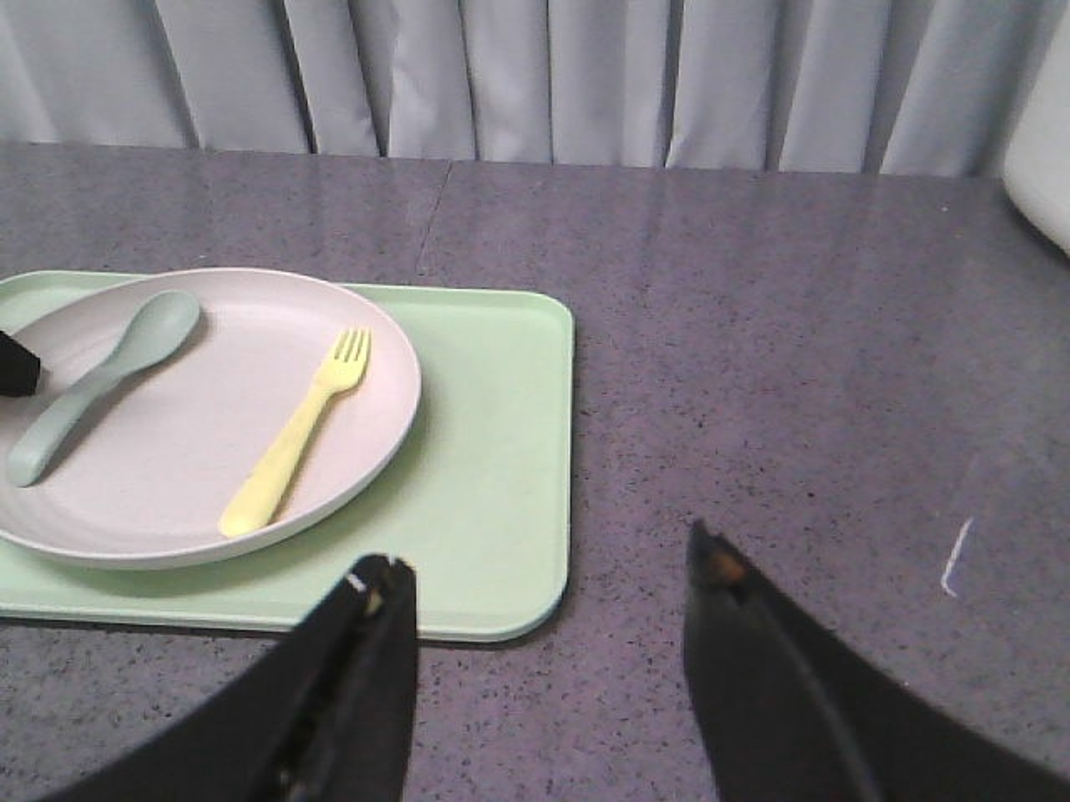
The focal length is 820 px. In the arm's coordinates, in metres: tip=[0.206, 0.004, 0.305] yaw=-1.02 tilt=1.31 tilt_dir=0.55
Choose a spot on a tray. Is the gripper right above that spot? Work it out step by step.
Tray: pixel (494, 485)
Spot straight below the gripper: below the picture
Offset right in the picture: about -0.026 m
Offset up in the picture: about 0.225 m
Picture right, in the arm's axes = (cos(yaw), sin(yaw)) = (cos(-1.02), sin(-1.02)) = (0.523, -0.852)
Picture up, in the arm's axes = (-sin(yaw), cos(yaw)) = (0.852, 0.523)
Move = offset right * picture right + offset up * picture up = -0.026 * (0.523, -0.852) + 0.225 * (0.852, 0.523) = (0.178, 0.140) m
New position = tip + move = (0.206, 0.004) + (0.178, 0.140) = (0.384, 0.144) m
Length of the move = sqrt(0.178^2 + 0.140^2) = 0.226 m
Lined up (within 0.02 m)? 0.226 >= 0.02, so no
